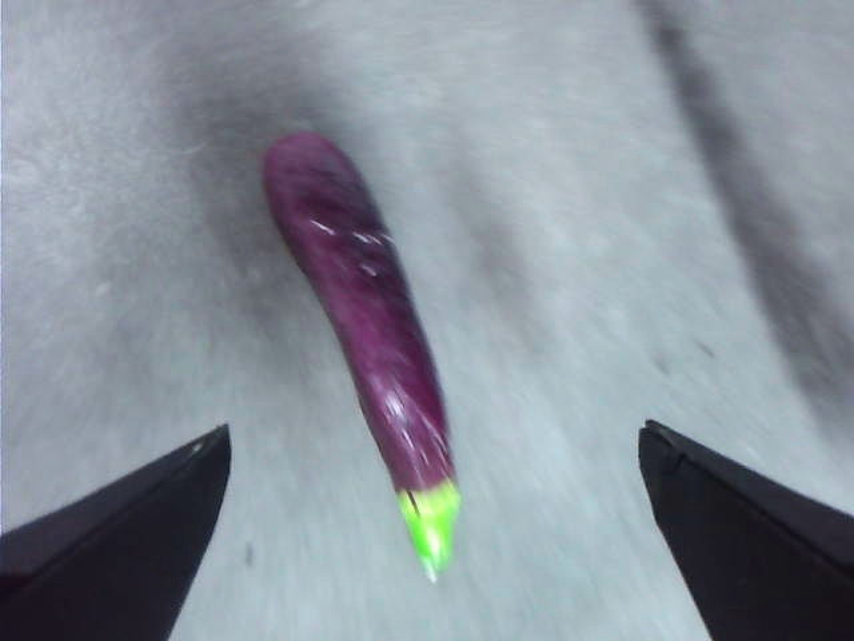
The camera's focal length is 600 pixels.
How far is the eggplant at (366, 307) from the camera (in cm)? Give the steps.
True size ≈ 15.8 cm
Opposite edges: (293, 135), (455, 514)
Size in pixels = √((455 - 293)² + (514 - 135)²) = 412 px
Distance = focal length · true size / size in pixels = 600 · 15.8 / 412 = 23.0 cm
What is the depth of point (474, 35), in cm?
29.3
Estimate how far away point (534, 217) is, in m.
0.281
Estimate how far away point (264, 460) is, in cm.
23.9
